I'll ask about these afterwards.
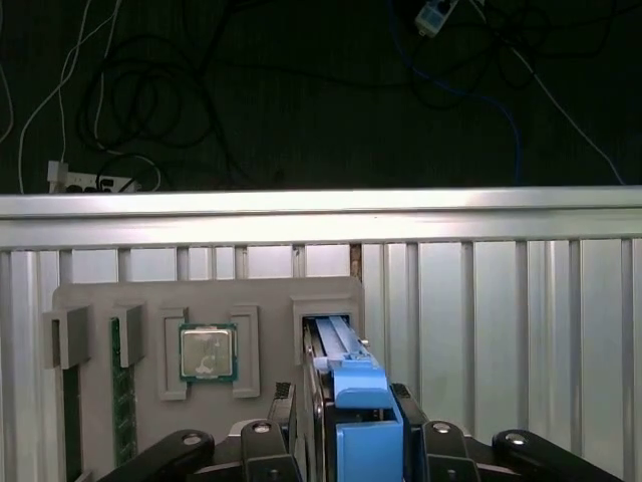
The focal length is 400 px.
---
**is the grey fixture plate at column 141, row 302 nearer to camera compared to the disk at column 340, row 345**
no

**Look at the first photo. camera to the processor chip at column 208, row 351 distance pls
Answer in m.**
0.252 m

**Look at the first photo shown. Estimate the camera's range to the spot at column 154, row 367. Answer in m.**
0.264 m

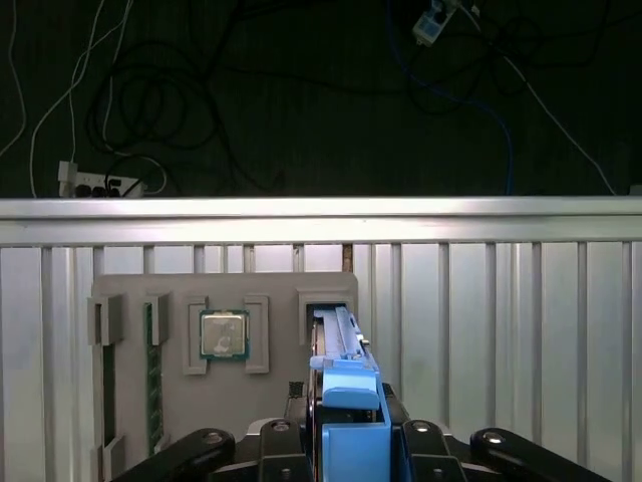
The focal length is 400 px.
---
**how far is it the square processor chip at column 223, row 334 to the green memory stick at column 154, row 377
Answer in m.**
0.061 m

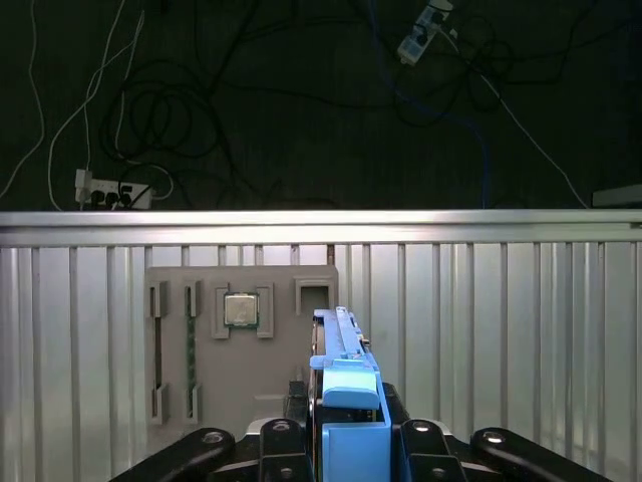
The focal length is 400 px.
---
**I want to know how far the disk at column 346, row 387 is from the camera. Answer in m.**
0.126 m

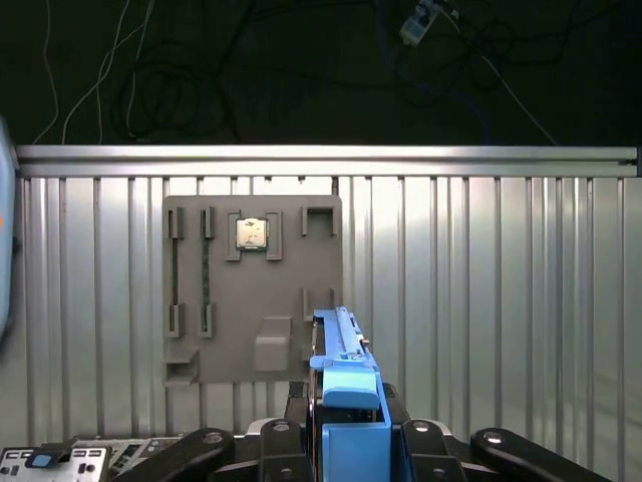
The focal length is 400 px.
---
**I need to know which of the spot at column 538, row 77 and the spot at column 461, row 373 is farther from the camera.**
the spot at column 538, row 77

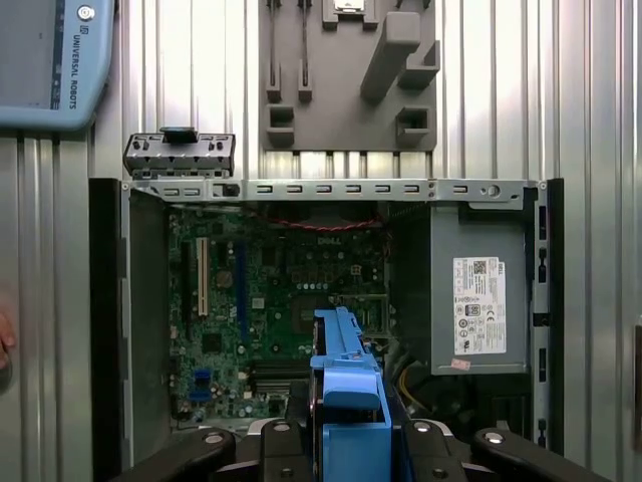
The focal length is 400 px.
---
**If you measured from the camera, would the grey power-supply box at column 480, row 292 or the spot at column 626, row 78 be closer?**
the grey power-supply box at column 480, row 292

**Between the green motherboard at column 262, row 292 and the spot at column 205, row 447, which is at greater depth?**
the green motherboard at column 262, row 292

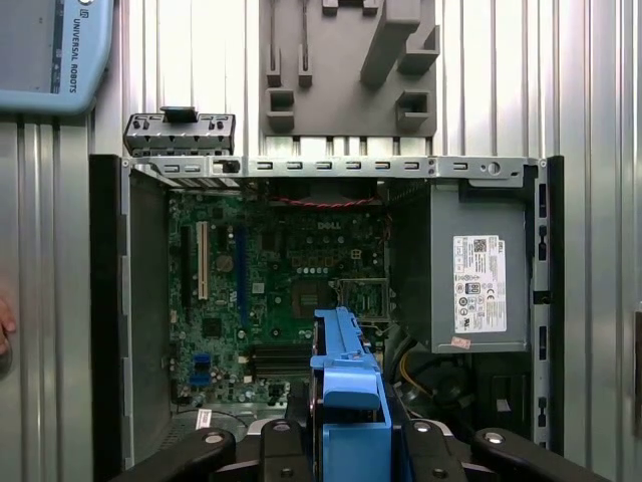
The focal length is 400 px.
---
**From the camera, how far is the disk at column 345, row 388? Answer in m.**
0.116 m

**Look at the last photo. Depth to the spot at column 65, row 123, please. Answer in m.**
0.455 m

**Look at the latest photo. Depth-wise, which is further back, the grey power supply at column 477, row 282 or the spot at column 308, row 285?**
the spot at column 308, row 285

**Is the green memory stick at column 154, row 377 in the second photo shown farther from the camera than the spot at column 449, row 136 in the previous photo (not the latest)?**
no

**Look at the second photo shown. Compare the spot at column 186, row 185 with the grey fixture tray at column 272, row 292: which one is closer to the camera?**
the grey fixture tray at column 272, row 292

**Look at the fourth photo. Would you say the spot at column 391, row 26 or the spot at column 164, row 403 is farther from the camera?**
the spot at column 391, row 26

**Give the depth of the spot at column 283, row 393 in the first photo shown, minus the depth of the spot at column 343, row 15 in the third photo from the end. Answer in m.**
-1.151 m

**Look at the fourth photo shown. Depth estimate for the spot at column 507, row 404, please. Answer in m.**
0.487 m

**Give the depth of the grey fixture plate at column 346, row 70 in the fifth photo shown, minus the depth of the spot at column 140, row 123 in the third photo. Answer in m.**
-0.782 m

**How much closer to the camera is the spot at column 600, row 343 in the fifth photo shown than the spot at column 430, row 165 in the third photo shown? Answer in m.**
0.792 m

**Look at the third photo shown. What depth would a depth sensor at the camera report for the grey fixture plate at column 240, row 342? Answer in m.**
0.429 m

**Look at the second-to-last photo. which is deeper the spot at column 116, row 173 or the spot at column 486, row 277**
the spot at column 116, row 173

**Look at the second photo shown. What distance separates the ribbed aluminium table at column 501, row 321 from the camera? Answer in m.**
0.331 m

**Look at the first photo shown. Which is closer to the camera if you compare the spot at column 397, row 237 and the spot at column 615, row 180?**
the spot at column 397, row 237

